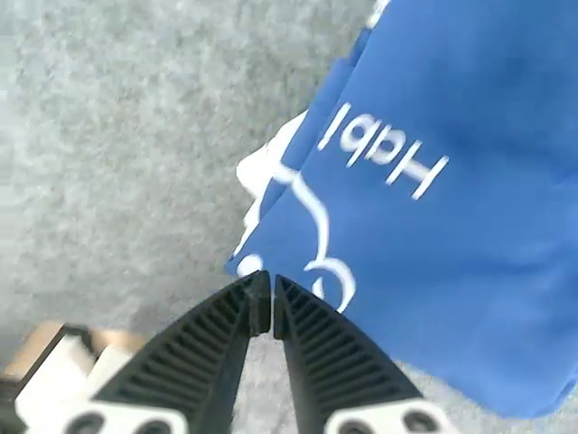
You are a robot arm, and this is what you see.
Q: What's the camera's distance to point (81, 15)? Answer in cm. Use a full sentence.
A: The camera sees point (81, 15) at a depth of 18.7 centimeters.
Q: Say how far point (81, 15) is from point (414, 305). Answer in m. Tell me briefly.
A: Straight-line distance, point (81, 15) to point (414, 305): 0.199 meters.
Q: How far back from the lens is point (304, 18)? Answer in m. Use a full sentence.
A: In camera coordinates, point (304, 18) has a depth of 0.190 meters.
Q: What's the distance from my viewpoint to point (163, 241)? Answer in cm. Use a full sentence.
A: In this image, the depth of point (163, 241) is roughly 23.0 centimeters.
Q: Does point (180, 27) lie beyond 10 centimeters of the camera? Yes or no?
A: Yes.
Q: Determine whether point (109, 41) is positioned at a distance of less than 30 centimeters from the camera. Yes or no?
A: Yes.
